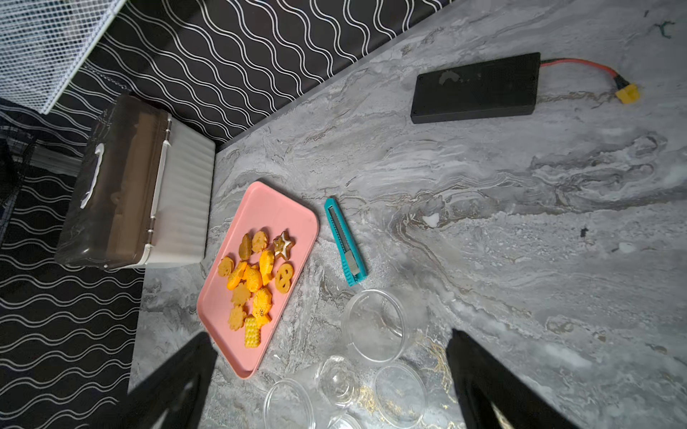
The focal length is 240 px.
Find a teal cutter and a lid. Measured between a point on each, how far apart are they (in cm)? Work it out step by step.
Teal cutter: at (351, 261), depth ≈ 36.5 cm
Lid: at (108, 224), depth ≈ 43.0 cm
Difference in the image plane ≈ 43.4 cm
Depth difference = 43.0 − 36.5 = 6.5 cm
Total distance = √(difference in the image plane² + depth difference²) = √(43.4² + 6.5²) = 43.9 cm
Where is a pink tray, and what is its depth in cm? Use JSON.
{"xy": [268, 210], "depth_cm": 50.0}
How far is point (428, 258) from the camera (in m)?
0.323
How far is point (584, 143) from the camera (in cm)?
26.8
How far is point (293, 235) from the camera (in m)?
0.450
